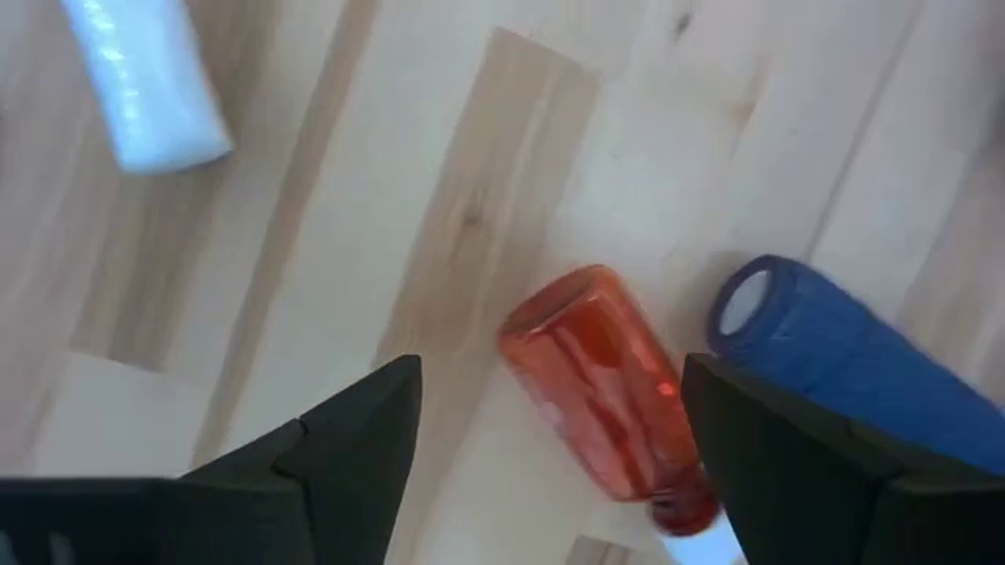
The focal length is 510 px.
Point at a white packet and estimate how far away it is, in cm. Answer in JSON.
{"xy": [145, 87], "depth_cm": 12.7}
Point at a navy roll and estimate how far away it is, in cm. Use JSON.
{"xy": [842, 353], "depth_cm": 14.7}
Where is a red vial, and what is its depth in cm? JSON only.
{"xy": [603, 399], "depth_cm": 14.9}
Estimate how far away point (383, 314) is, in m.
0.162
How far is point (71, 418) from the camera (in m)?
0.153
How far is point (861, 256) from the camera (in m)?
0.182
